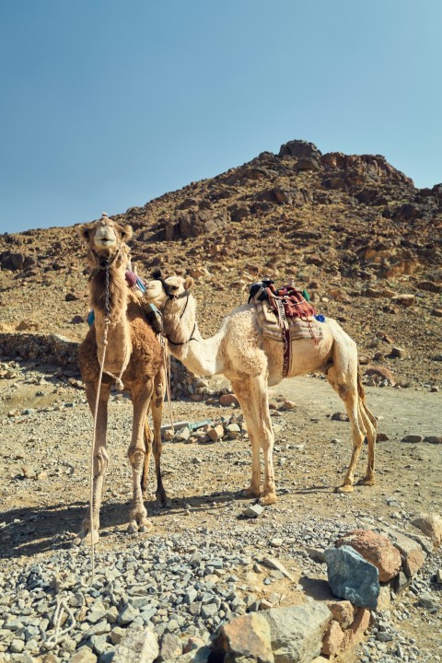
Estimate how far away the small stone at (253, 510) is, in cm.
462.1
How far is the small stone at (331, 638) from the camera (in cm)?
284.2
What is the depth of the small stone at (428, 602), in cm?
355.3
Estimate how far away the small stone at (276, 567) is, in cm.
342.4
